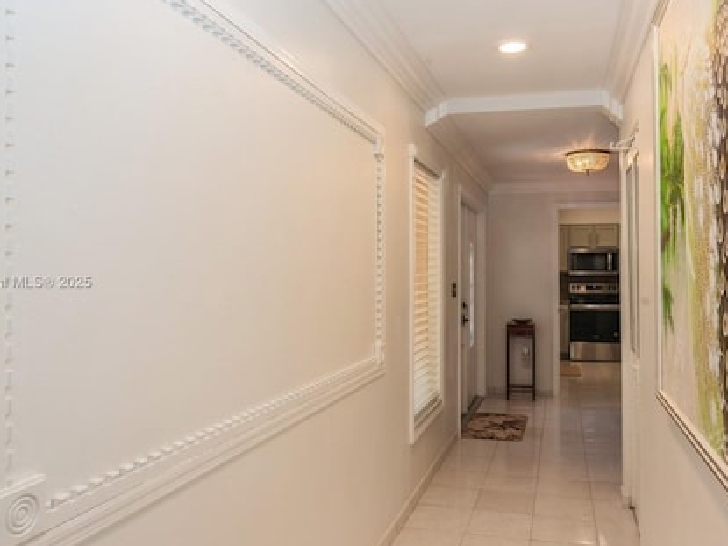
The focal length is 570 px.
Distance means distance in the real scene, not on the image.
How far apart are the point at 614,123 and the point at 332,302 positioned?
2537mm

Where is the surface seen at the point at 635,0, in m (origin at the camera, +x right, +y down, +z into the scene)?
(1.06, -1.06, 2.12)

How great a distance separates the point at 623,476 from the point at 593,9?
270 centimetres

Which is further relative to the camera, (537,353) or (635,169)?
(537,353)

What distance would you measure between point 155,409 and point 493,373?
5.55 metres

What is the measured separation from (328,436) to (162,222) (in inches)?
45.5

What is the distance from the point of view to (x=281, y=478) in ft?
5.83

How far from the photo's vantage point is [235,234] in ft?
5.02

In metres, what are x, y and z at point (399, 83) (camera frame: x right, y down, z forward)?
(0.19, -0.99, 3.00)

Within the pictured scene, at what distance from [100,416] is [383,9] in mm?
1963

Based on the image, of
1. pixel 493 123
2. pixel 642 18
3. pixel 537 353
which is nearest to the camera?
pixel 642 18

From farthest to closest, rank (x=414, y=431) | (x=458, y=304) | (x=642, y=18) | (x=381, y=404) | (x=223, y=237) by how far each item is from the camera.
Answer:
(x=458, y=304) → (x=414, y=431) → (x=381, y=404) → (x=642, y=18) → (x=223, y=237)

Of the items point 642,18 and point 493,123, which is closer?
point 642,18

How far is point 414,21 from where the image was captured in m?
2.52

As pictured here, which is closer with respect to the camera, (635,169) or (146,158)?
(146,158)

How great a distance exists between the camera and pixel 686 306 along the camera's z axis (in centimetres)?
141

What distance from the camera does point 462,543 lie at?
9.40 ft

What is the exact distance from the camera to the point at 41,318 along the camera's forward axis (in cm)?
100

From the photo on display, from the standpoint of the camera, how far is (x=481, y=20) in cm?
247

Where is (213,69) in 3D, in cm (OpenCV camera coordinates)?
(-36, -50, 145)

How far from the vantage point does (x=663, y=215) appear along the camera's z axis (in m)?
1.73

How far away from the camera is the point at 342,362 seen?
7.39 feet

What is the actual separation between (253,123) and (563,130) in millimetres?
3083
